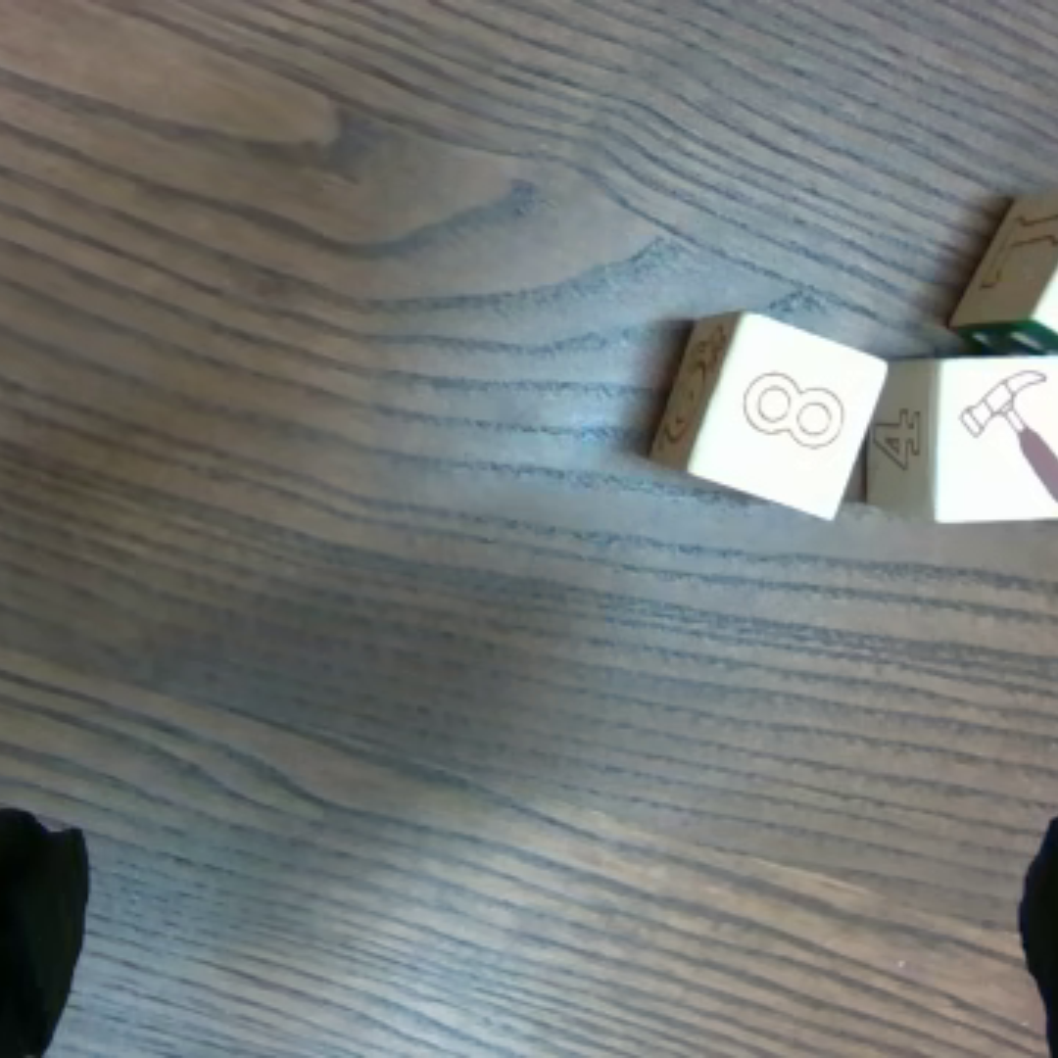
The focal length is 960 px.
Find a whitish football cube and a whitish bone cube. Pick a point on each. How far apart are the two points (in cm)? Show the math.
Whitish football cube: pixel (777, 386), depth ≈ 17.0 cm
Whitish bone cube: pixel (977, 430), depth ≈ 17.8 cm
Difference in the image plane ≈ 4.0 cm
Depth difference = 17.8 - 17.0 = 0.8 cm
Total distance = √(difference in the image plane² + depth difference²) = √(4.0² + 0.8²) = 4.1 cm
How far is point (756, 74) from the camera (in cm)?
19.2
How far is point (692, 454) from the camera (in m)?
0.172
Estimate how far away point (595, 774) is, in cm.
21.0
